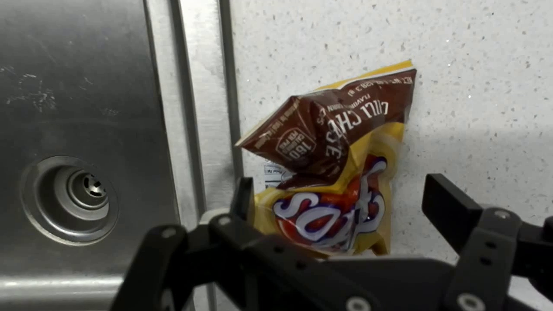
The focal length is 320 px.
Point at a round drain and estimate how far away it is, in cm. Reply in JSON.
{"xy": [68, 195], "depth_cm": 40.2}
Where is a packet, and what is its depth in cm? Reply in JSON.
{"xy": [329, 136], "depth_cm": 16.5}
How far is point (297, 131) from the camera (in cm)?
16.6
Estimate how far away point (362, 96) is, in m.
0.17
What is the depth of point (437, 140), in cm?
21.4
